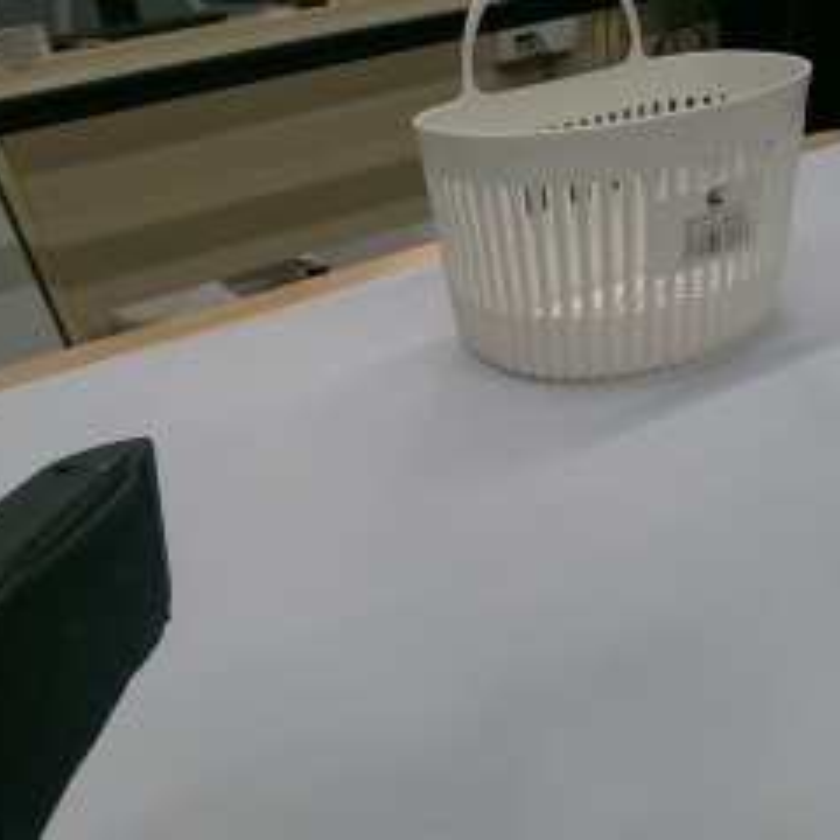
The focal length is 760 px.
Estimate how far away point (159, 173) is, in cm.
131.4
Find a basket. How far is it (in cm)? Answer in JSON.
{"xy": [624, 225], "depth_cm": 26.8}
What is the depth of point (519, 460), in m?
0.272
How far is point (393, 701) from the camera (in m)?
0.189
